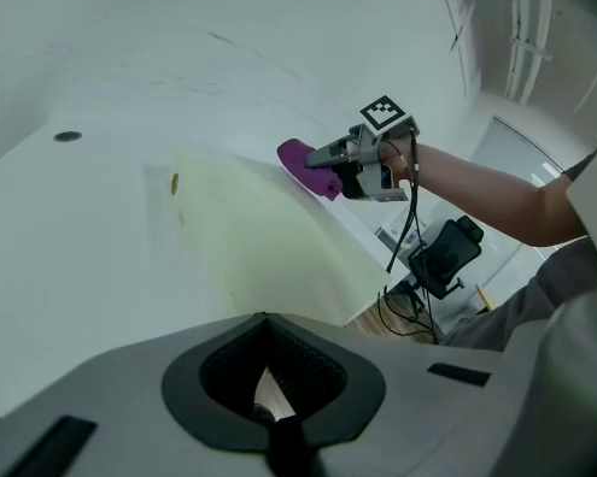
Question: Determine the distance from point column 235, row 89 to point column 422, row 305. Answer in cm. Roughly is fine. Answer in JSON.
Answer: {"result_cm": 257}

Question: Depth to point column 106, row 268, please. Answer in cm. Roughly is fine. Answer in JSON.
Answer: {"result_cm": 12}

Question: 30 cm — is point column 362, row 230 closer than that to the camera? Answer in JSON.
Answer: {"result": false}

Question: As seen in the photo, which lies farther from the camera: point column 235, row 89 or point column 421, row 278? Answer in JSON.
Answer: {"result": "point column 421, row 278"}

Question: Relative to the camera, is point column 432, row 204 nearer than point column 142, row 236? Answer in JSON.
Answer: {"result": false}

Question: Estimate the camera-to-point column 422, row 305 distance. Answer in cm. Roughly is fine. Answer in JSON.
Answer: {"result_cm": 196}

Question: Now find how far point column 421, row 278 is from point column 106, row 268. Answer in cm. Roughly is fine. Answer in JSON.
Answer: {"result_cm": 218}

